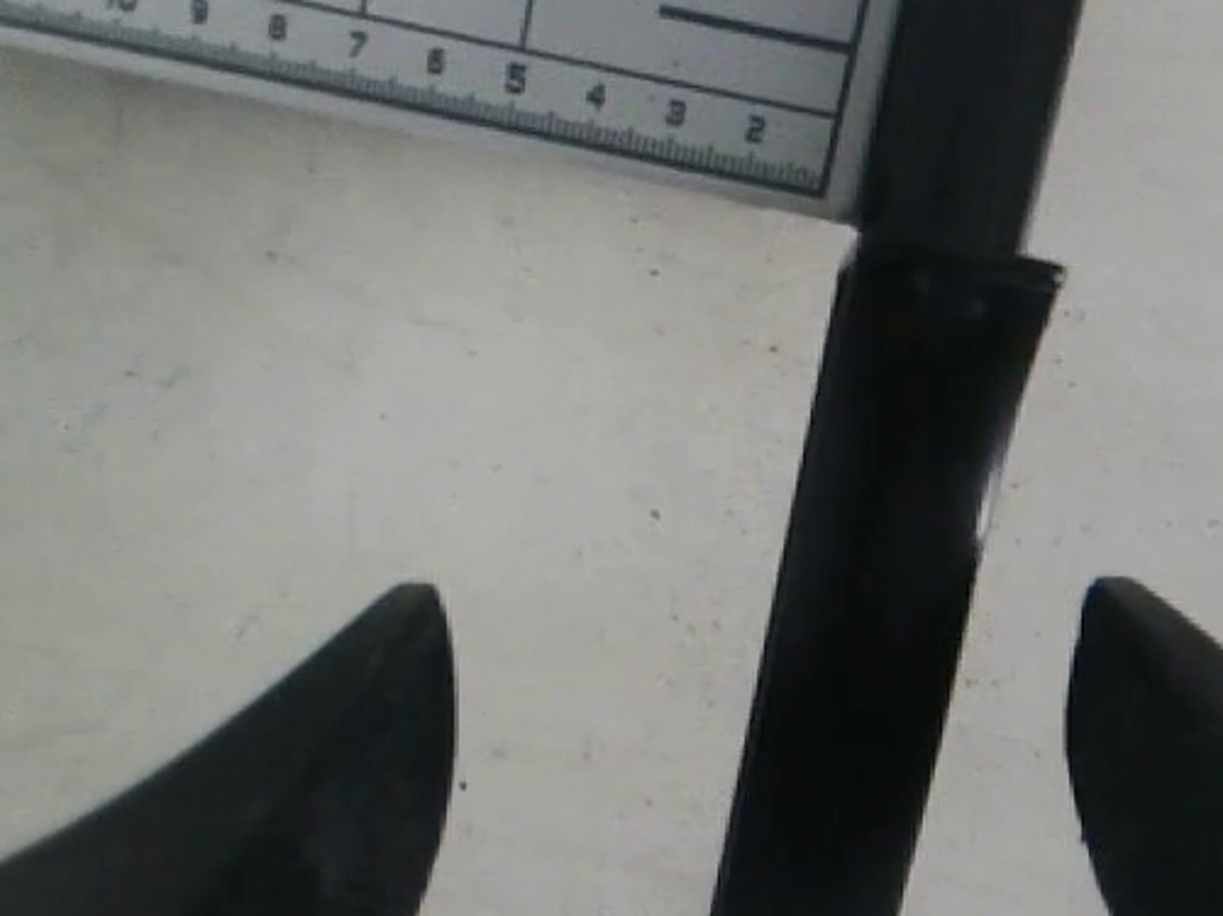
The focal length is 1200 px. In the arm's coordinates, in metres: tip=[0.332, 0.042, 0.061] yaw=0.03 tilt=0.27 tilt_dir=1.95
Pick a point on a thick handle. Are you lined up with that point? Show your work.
Thick handle: at (882, 643)
Going straight down, the gripper lands at: (761, 661)
Error right in the image ~ 0.011 m
Error up in the image ~ 0.005 m
Image right, in the arm's axes = (cos(yaw), sin(yaw)) = (cos(0.03), sin(0.03)) = (1.000, 0.030)
Image up, in the arm's axes = (-sin(yaw), cos(yaw)) = (-0.030, 1.000)
Move = error right * image right + error up * image up = 0.011 * (1.000, 0.030) + 0.005 * (-0.030, 1.000) = (0.011, 0.005) m
Target = tip + move = (0.332, 0.042) + (0.011, 0.005) = (0.343, 0.047) m
Distance to move = sqrt(0.011**2 + 0.005**2) = 0.012 m
Lined up (within 0.02 m)? 0.012 < 0.02, so yes
